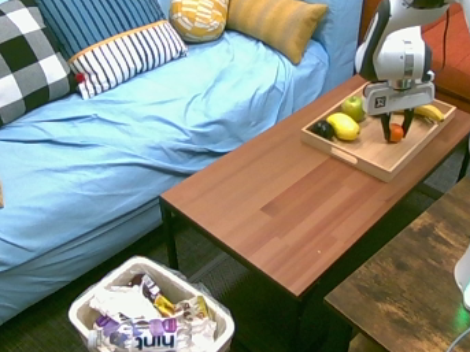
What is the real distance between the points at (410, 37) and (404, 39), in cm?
1.4
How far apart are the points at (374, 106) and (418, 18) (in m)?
0.363
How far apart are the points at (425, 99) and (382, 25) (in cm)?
37.7
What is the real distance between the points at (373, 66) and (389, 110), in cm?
22.4
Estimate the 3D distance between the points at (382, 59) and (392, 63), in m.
0.027
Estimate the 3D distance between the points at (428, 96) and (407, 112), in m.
0.069
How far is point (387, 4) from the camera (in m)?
1.152
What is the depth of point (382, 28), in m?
1.174
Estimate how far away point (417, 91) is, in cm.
145.6
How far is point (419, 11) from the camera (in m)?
1.102
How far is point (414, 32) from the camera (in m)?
1.316
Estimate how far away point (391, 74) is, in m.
1.291
